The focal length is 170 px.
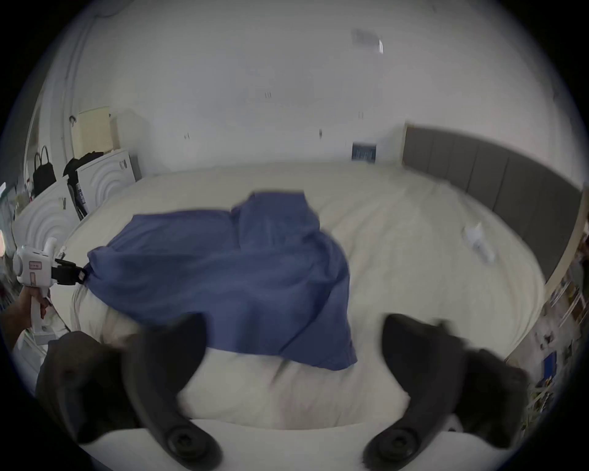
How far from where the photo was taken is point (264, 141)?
1.061 metres

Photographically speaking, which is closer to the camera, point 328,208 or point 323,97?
point 328,208

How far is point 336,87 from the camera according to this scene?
2.744 feet

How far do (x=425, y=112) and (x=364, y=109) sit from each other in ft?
1.682

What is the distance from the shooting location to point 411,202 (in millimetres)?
453

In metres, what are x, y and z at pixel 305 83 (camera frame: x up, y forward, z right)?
(0.970, 0.835, 0.068)

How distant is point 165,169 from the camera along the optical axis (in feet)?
3.779

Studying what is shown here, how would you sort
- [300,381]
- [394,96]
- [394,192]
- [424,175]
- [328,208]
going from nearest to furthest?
1. [300,381]
2. [328,208]
3. [394,192]
4. [424,175]
5. [394,96]

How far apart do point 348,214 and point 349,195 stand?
0.120 metres

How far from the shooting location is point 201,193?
571mm

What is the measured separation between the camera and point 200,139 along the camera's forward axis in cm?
103.5

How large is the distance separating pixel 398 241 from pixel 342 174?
0.463 metres

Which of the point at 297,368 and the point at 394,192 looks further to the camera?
the point at 394,192

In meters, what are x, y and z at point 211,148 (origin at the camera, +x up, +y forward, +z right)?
(0.636, 1.078, -0.610)

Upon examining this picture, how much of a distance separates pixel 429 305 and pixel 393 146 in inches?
48.53

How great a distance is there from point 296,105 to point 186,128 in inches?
32.46

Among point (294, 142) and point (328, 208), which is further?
point (294, 142)

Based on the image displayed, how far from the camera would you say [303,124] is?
39.14 inches

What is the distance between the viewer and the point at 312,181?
611 millimetres

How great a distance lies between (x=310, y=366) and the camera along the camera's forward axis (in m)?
0.155

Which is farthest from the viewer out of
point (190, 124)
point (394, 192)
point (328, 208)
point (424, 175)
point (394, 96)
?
point (190, 124)

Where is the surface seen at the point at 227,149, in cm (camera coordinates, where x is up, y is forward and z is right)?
(61.4, 108.8, -47.7)

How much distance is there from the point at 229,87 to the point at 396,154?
1.269 metres
